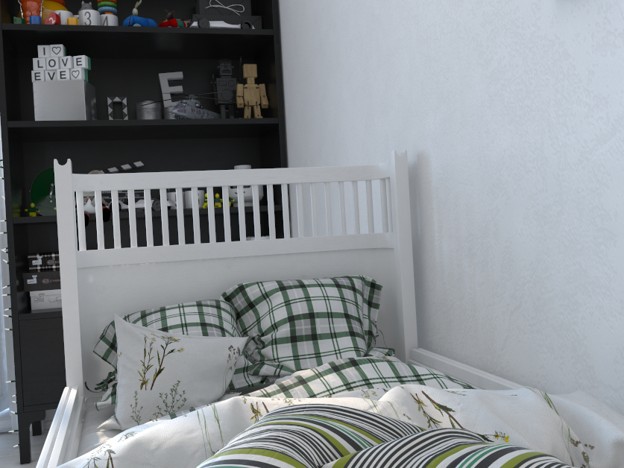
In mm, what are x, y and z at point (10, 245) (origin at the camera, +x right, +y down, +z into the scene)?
(-941, 36, 2033)

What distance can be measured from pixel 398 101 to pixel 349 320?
482 mm

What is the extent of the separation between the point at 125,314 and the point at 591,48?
3.02ft

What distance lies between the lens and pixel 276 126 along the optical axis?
2.31 m

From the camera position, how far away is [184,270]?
1304 mm

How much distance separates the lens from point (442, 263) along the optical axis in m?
1.24

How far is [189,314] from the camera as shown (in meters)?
1.16

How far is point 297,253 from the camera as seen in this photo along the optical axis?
53.8 inches

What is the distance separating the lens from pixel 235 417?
0.64m

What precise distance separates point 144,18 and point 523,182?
1.68 metres

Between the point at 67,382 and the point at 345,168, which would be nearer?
the point at 67,382

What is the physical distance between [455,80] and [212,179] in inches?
19.8

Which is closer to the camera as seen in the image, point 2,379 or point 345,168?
point 345,168

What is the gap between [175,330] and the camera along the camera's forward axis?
1.12 meters

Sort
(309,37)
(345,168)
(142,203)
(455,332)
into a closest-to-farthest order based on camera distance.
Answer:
1. (455,332)
2. (345,168)
3. (309,37)
4. (142,203)

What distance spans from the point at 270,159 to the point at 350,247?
109 centimetres

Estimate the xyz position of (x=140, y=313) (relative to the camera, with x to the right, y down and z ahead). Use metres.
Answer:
(-0.31, 0.15, 1.20)

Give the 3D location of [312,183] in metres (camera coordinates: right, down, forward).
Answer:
(0.00, -0.11, 1.38)

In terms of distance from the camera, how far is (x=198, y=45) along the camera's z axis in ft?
7.67

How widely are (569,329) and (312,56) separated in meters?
1.28

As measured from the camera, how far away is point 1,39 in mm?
2027

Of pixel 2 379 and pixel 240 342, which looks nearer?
pixel 240 342

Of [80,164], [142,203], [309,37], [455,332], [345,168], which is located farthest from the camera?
[80,164]
